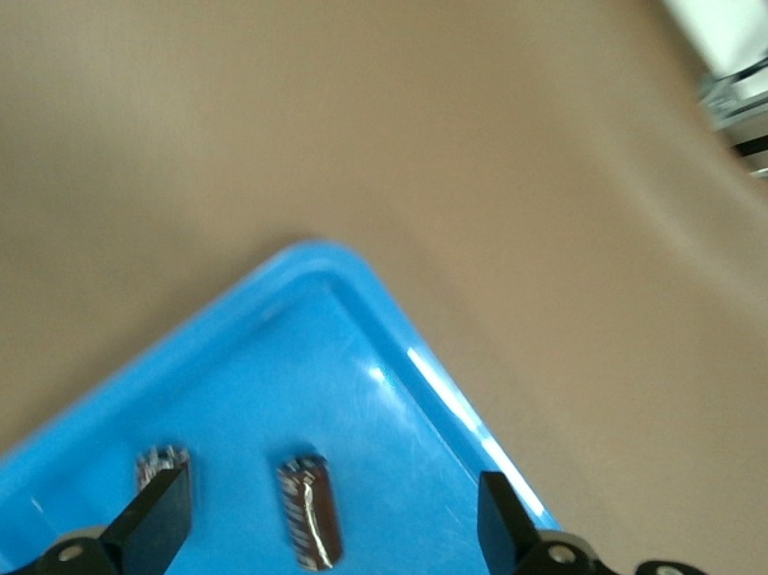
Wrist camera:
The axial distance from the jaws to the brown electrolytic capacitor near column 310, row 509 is 12.1 centimeters.
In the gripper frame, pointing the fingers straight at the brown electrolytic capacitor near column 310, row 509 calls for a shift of 2.1 centimeters to the left and 6.5 centimeters down.
